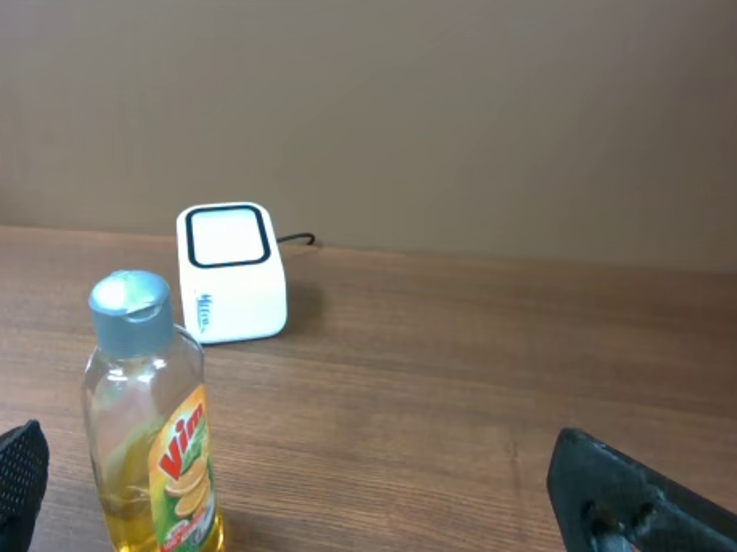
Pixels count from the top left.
Question: The distance from the gripper fingertips to the scanner is what? A rough figure will do. Use a full sentence.
Answer: The Euclidean distance from the gripper fingertips to the scanner is 355 mm.

